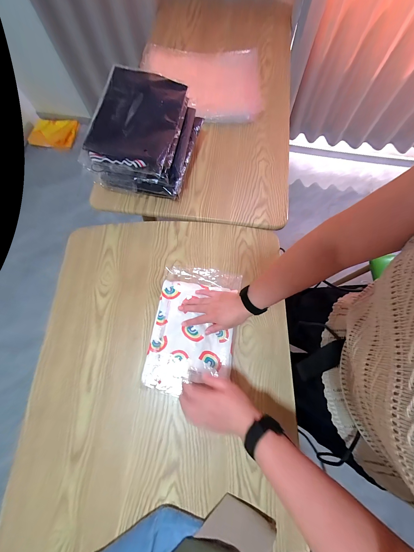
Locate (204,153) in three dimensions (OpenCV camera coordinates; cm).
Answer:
(-0.9, -38.8, 65.8)

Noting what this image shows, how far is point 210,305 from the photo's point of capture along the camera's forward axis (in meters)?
0.485

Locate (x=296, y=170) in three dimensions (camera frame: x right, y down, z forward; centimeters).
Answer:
(69.0, -80.9, 159.4)

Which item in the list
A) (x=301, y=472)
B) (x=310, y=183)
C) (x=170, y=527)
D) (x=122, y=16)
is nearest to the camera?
(x=301, y=472)

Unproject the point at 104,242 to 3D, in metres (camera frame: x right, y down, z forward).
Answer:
(-0.284, -0.094, 0.574)

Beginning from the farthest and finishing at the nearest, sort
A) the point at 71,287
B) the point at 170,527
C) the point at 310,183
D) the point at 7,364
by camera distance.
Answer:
the point at 310,183 → the point at 7,364 → the point at 71,287 → the point at 170,527

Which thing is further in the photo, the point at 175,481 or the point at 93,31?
the point at 93,31

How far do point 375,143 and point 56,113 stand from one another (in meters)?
2.377

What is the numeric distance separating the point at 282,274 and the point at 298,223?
48.82 inches

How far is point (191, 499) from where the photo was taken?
1.348 ft

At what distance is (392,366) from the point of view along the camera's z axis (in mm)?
191

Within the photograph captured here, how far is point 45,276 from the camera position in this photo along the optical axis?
4.259 feet

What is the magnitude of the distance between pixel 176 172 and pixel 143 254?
230mm

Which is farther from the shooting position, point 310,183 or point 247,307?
point 310,183

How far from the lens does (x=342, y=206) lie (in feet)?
4.778

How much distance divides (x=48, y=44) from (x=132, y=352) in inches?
65.45

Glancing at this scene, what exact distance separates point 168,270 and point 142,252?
9.6cm

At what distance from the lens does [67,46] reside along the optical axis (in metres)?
1.112

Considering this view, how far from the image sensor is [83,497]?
407mm

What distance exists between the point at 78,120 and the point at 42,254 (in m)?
1.130

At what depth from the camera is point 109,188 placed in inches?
23.78

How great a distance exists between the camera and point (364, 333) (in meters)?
0.262
